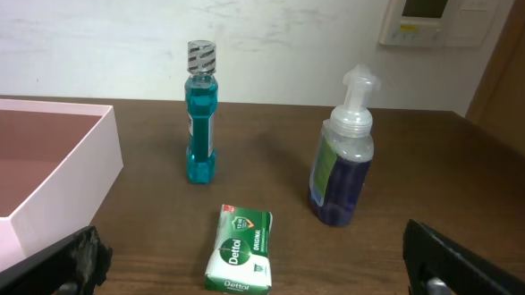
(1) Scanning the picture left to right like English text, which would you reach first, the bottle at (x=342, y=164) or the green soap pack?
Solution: the green soap pack
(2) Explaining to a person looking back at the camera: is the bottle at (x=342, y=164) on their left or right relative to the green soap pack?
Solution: left
